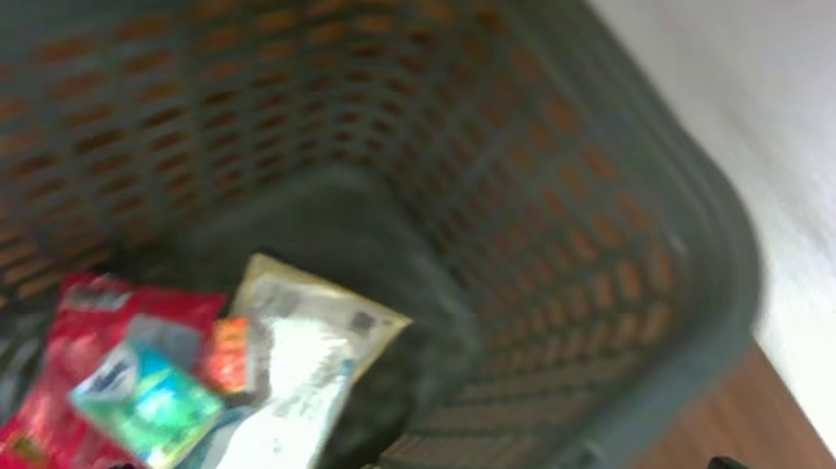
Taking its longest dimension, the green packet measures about 7.6 centimetres.
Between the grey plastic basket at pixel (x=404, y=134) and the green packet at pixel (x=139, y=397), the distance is 26.3 centimetres.
